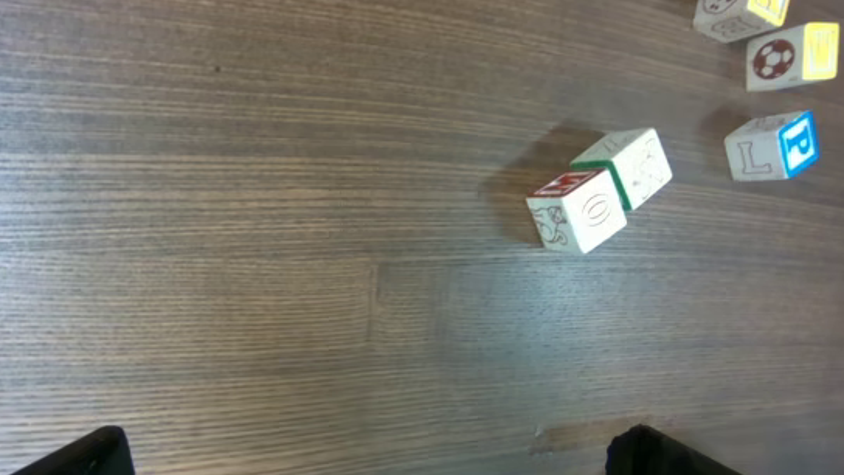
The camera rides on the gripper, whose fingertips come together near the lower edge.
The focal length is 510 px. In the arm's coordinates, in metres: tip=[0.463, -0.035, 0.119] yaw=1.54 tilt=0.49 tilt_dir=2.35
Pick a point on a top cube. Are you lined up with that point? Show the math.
Top cube: pixel (722, 24)
Spot straight below the gripper: (271, 319)
Error right in the picture: about 0.242 m
Error up in the picture: about 0.152 m
Picture right, in the arm's axes = (cos(yaw), sin(yaw)) = (cos(1.54), sin(1.54)) = (0.031, 1.000)
Picture up, in the arm's axes = (-sin(yaw), cos(yaw)) = (-1.000, 0.031)
Move = error right * picture right + error up * picture up = 0.242 * (0.031, 1.000) + 0.152 * (-1.000, 0.031) = (-0.144, 0.247) m
Target = tip + move = (0.463, -0.035) + (-0.144, 0.247) = (0.319, 0.212) m
Length of the move = sqrt((-0.144)^2 + 0.247^2) = 0.286 m
Lined up (within 0.02 m)? 0.286 >= 0.02, so no
